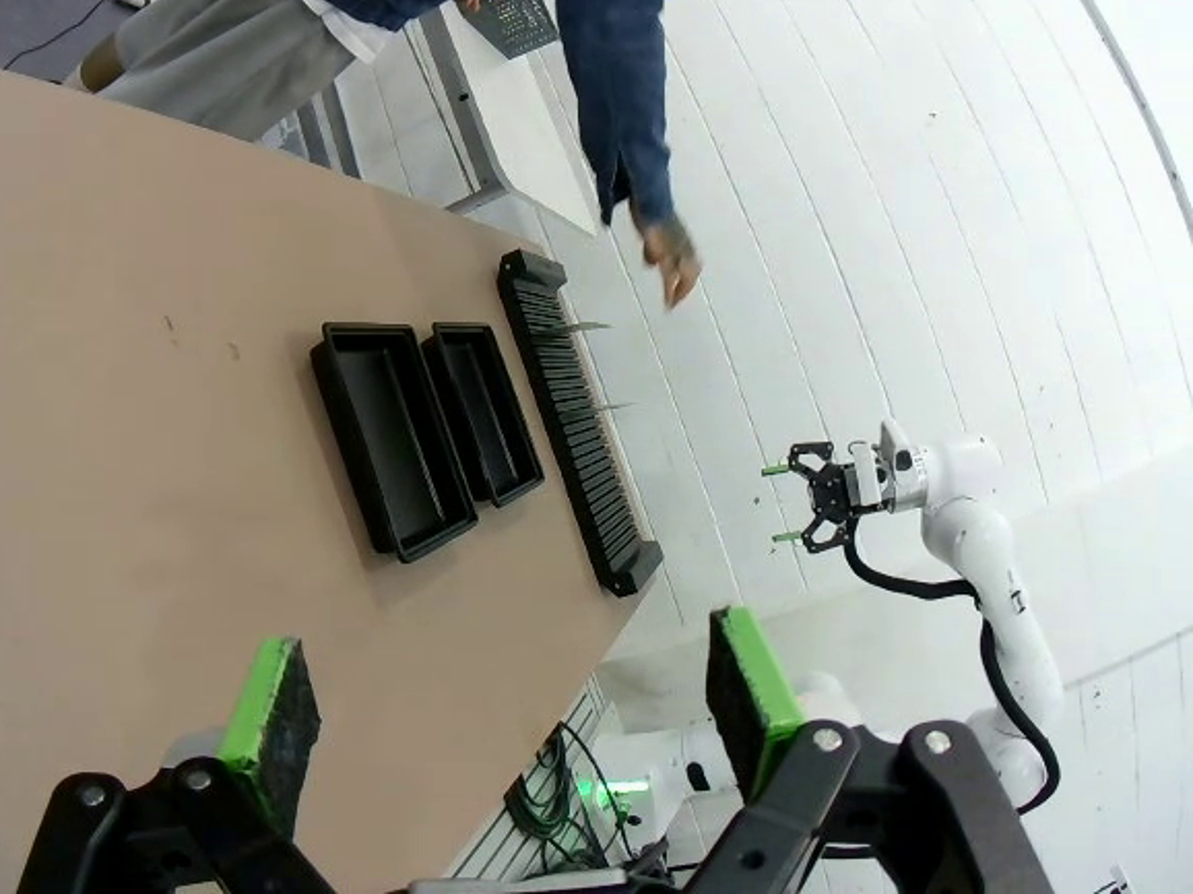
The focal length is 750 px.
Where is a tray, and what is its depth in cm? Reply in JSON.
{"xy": [389, 424], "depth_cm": 62.8}
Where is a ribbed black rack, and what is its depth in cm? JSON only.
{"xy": [529, 279], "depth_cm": 101.9}
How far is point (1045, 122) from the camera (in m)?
1.681
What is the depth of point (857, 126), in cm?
190.8
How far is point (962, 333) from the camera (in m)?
1.813
